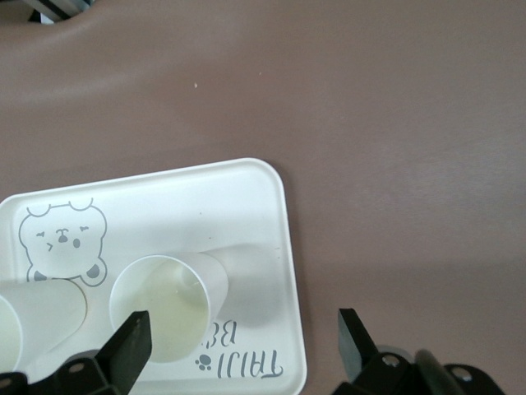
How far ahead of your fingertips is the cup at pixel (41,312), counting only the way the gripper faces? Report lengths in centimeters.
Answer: Only counting the approach direction, the cup at pixel (41,312) is forward of the fingertip plane by 9.6 cm.
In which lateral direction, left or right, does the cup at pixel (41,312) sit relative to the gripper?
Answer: To bring the tool in line with the cup at pixel (41,312), nudge it left.
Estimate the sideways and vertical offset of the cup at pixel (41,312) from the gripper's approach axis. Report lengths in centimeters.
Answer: The in-plane displacement from the gripper axis to the cup at pixel (41,312) amounts to 17.5 cm left and 4.6 cm down.
